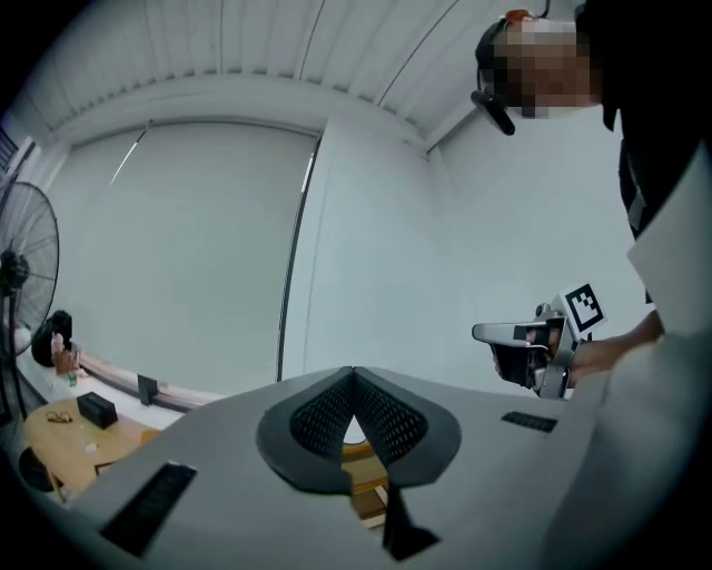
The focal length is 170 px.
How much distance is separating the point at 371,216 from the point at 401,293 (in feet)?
1.590

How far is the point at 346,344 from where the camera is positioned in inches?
31.21

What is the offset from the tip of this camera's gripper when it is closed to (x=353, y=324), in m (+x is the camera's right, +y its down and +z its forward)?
(-0.012, 0.140, 0.709)

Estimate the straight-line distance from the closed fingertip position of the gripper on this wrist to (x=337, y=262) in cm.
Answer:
75.1

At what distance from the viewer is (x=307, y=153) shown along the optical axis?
3.448 ft

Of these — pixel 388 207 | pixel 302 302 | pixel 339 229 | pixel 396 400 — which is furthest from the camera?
pixel 388 207

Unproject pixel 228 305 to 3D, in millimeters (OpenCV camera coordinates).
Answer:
(-653, 105, 756)

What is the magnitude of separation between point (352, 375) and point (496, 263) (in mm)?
1123

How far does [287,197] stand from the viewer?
95.5cm

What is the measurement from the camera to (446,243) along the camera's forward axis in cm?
113.8

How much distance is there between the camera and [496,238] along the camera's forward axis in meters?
0.820

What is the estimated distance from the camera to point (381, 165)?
105.4 centimetres

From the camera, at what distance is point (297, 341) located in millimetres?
711

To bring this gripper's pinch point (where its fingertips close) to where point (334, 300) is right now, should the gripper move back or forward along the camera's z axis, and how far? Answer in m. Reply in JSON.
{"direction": "forward", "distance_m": 0.693}

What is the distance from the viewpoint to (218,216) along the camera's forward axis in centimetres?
78.2

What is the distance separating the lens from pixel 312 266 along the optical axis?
0.785 metres

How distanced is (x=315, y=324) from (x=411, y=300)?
565 mm

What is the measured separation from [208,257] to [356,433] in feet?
3.589

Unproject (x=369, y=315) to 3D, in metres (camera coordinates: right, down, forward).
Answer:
(0.082, 0.156, 0.857)

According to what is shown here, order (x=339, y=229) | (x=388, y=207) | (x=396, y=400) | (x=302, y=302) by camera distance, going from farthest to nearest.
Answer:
(x=388, y=207)
(x=339, y=229)
(x=302, y=302)
(x=396, y=400)

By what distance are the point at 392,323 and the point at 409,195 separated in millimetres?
911

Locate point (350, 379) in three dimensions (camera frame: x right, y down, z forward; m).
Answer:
(-0.002, 0.059, 0.098)

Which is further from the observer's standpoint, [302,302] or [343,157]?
[343,157]

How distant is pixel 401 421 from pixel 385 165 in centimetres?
139.8

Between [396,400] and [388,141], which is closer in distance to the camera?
[396,400]

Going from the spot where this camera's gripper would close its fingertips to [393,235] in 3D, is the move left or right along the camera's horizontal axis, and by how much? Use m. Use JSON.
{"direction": "right", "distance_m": 0.231}

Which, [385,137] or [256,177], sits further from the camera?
[385,137]
